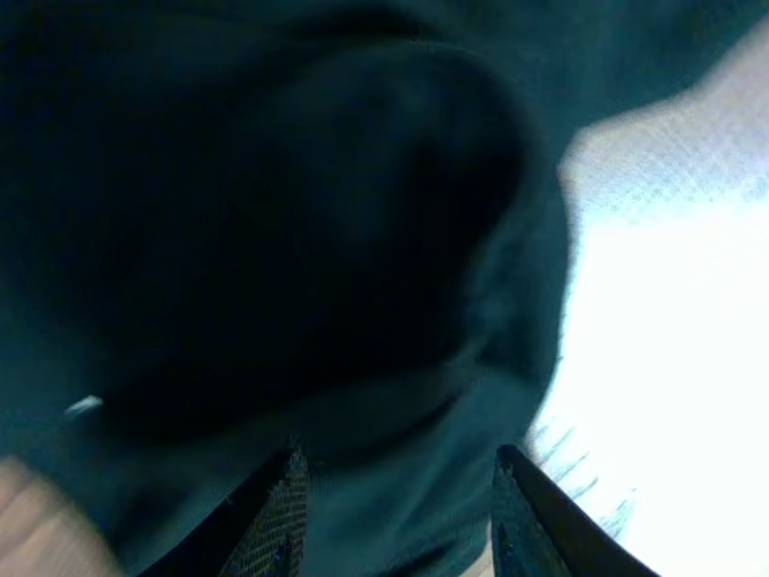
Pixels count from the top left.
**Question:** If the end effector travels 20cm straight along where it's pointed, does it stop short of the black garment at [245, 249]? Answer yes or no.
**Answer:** no

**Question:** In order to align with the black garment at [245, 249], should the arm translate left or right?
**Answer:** left

